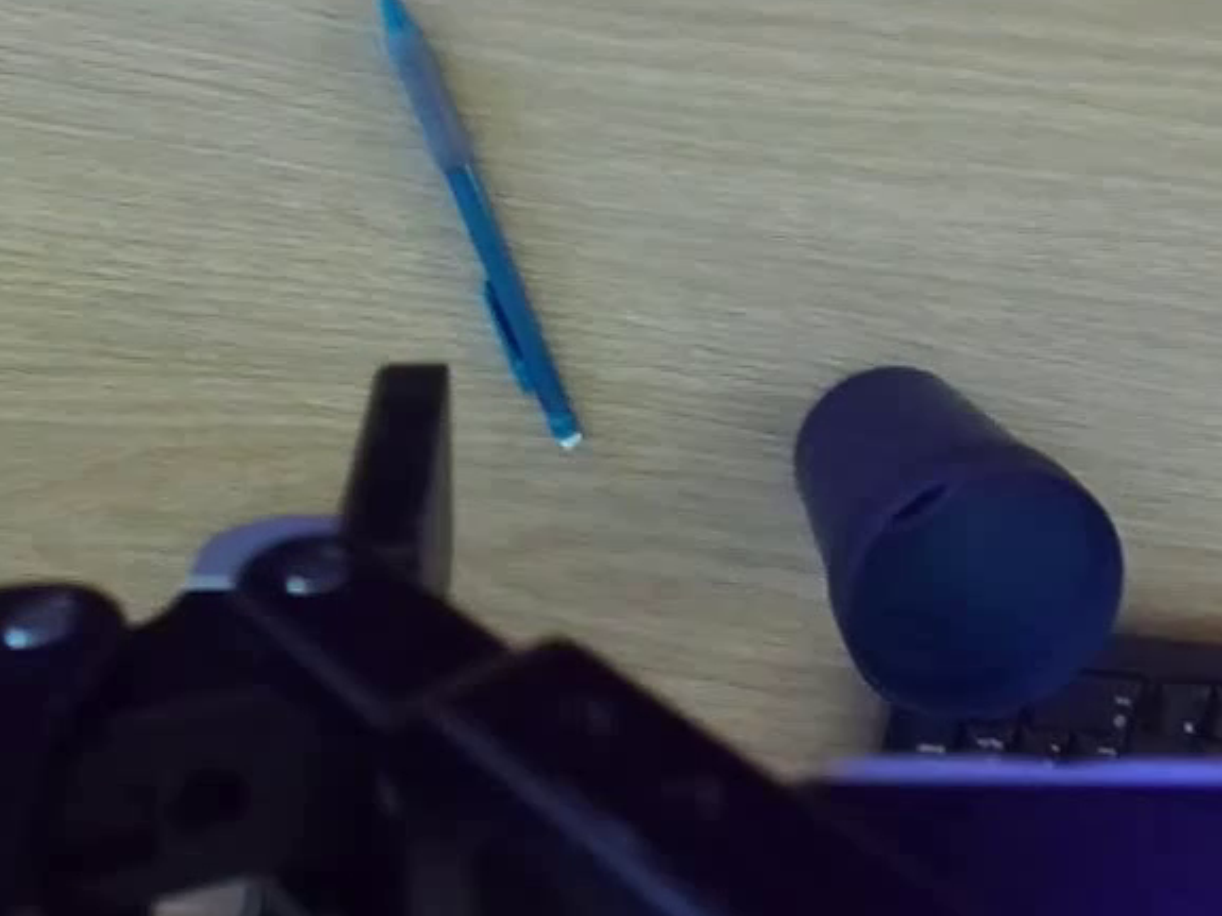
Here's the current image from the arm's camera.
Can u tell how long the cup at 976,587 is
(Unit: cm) 9.9cm
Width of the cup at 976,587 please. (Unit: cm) 7.0cm
